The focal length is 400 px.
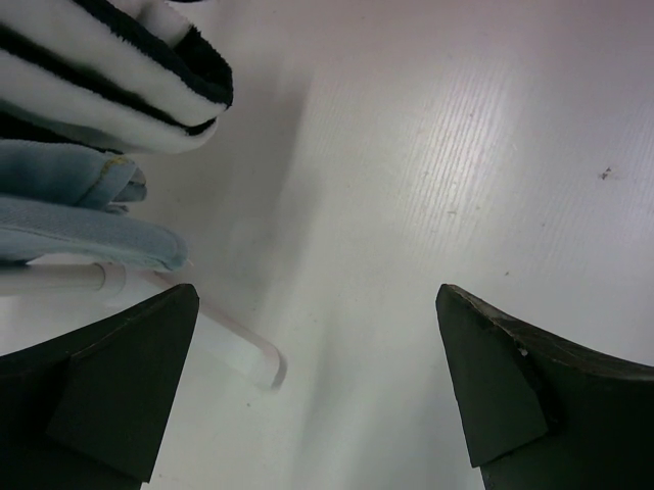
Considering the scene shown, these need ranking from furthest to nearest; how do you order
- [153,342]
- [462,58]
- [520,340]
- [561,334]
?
1. [462,58]
2. [561,334]
3. [153,342]
4. [520,340]

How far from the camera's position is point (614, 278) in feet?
0.927

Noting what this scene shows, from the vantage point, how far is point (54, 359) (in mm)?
80

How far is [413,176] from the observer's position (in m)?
0.326

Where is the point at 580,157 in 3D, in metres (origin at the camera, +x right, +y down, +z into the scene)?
(0.183, -0.063, 0.291)

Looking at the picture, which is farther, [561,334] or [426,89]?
[426,89]

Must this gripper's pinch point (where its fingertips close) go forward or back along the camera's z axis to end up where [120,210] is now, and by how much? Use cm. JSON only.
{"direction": "forward", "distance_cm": 7.1}

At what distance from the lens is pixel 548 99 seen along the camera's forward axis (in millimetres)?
298

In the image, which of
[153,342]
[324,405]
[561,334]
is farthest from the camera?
[324,405]

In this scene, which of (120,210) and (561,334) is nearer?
(120,210)

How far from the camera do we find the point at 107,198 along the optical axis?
0.624 feet

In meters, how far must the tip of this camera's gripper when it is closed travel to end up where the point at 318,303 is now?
0.201

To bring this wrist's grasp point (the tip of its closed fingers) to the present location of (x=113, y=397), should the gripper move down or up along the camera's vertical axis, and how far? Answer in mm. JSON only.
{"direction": "down", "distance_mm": 20}

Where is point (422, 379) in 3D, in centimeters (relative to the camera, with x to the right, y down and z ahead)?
(7.4, 10.7, 32.0)

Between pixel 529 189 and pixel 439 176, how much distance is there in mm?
67

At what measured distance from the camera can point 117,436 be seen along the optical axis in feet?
0.318

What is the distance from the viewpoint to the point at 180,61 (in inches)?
6.25

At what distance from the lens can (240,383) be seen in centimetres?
36.8

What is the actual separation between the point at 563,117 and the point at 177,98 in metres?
0.270

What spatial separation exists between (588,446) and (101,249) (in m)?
0.191

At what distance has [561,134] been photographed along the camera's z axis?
0.295 m

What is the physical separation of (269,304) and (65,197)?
0.679ft

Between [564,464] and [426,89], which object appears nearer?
[564,464]

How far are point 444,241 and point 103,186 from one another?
237mm

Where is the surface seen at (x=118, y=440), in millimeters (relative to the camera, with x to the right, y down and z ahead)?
(-52, 48, 98)

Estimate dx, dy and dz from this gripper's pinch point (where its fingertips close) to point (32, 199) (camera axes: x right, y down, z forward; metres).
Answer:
(-0.111, -0.034, 0.008)

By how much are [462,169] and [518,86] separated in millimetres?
74
